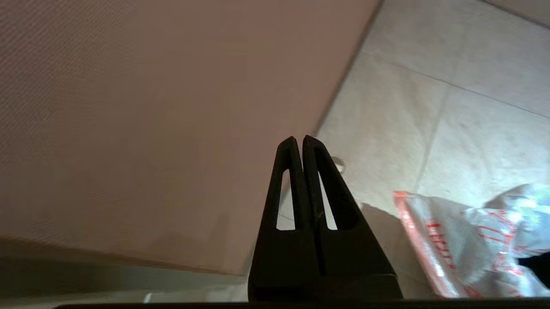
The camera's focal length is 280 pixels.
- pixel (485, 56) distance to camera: 97 cm
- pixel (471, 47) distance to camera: 99 cm
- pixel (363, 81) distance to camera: 92 cm
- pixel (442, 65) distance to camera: 95 cm
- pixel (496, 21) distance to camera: 105 cm
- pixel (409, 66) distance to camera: 95 cm
